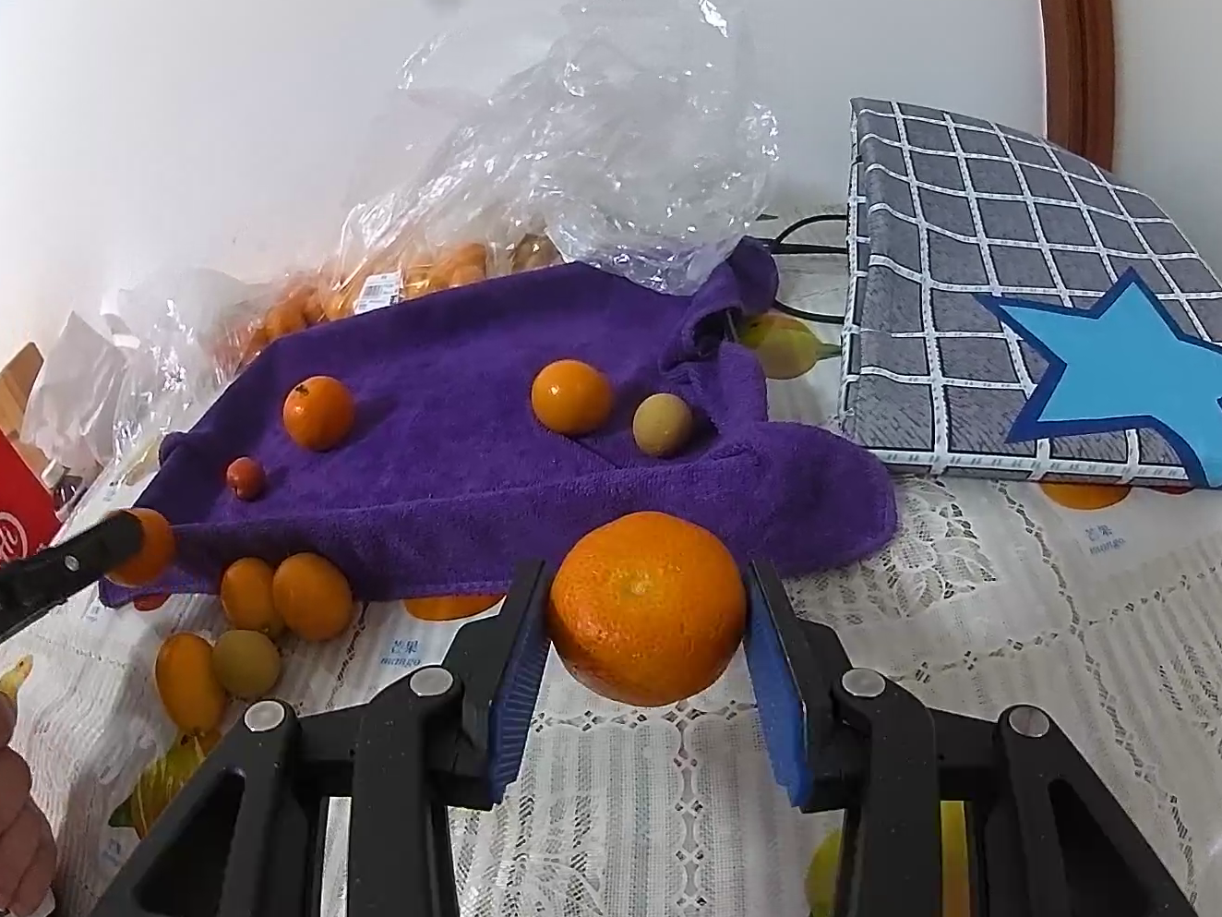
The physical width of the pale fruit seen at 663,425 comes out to 2.3 cm.
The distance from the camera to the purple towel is 24.3 cm.
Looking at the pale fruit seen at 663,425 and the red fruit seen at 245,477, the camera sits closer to the pale fruit.
